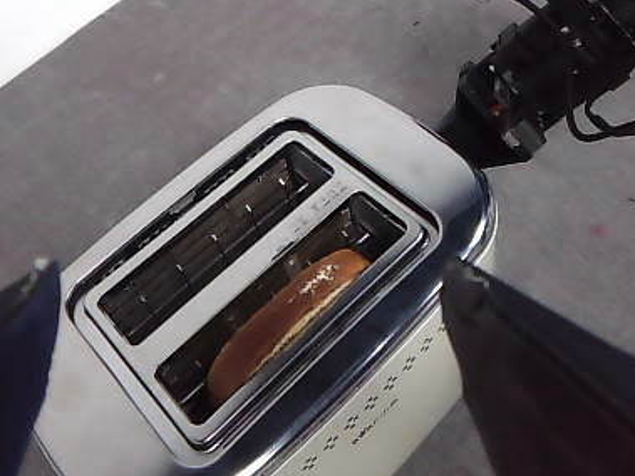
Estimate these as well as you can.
best vertical move in the frame to get away from the bread: up
In the image, the sideways direction toward the bread for the gripper is right.
The correct sideways move for the gripper to avoid the toaster is to the left.
